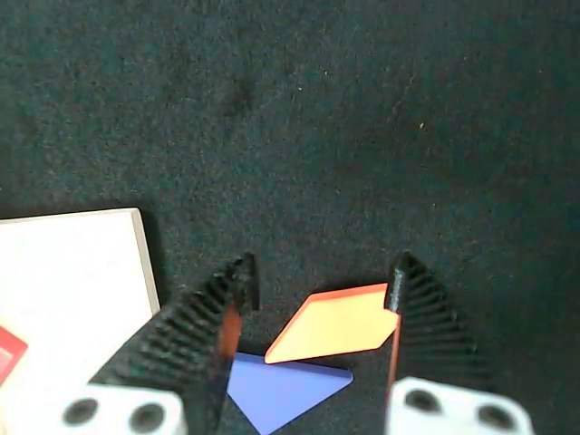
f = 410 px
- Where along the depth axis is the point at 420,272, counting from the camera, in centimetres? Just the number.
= 11.9
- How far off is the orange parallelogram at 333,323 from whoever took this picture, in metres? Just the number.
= 0.166
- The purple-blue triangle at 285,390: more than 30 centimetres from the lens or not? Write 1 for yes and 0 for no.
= 0
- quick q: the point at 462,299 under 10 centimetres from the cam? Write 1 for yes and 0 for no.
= 0
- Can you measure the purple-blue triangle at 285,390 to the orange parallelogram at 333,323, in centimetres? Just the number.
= 3.7
